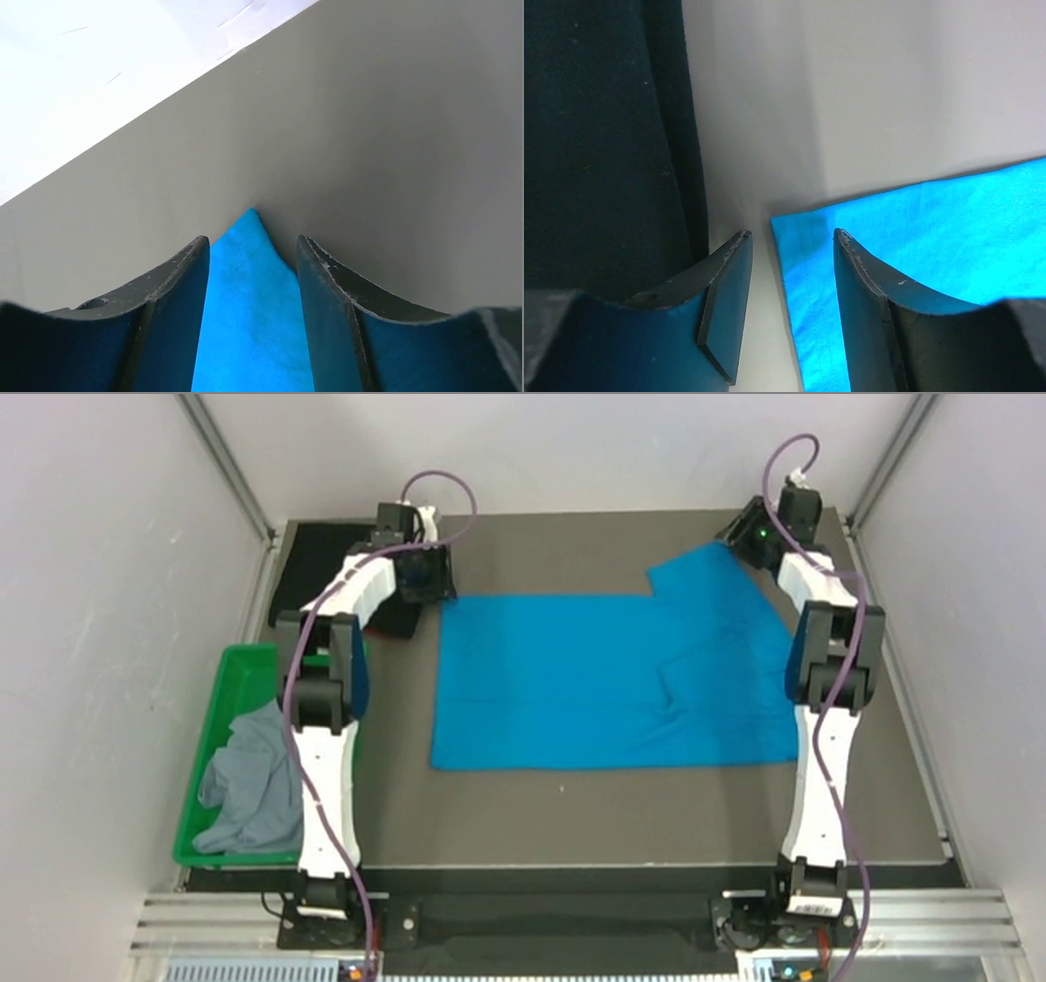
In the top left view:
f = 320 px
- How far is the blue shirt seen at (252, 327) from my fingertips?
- 4.8 cm away.
